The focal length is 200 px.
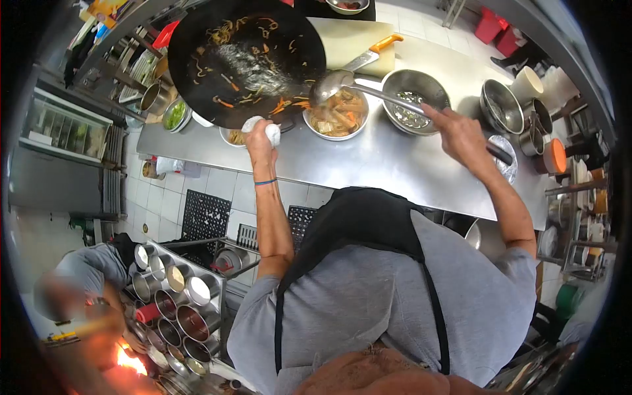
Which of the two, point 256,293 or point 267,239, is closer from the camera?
point 256,293

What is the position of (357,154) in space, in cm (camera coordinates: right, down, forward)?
(13.4, -11.1, 60.3)

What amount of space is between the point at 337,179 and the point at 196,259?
1442mm

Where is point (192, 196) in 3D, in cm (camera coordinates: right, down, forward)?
(-105.0, 5.3, 155.0)

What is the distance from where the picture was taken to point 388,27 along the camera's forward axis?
0.595 metres

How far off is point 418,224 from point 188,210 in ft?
5.851

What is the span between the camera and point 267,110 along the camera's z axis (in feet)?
1.620

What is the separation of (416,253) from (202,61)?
0.646 metres

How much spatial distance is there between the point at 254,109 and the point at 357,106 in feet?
0.951

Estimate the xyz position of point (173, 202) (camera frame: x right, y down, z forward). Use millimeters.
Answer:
(-1288, 112, 1554)

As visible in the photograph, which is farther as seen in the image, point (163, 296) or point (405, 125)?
point (163, 296)

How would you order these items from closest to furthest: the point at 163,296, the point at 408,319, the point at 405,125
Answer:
the point at 408,319
the point at 405,125
the point at 163,296

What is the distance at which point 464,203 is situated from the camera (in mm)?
523

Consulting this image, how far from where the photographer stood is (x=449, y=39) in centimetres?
132.1

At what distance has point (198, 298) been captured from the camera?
0.584m

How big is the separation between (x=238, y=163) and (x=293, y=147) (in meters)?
0.273

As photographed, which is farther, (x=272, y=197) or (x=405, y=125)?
(x=405, y=125)

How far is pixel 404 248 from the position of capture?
9.78 inches

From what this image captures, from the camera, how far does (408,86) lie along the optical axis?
501 mm

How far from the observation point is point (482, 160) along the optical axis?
0.268 meters

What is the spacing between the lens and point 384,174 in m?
0.580

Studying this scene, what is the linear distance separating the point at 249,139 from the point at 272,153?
0.062 metres

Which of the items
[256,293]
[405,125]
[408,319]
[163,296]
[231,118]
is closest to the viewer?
[408,319]
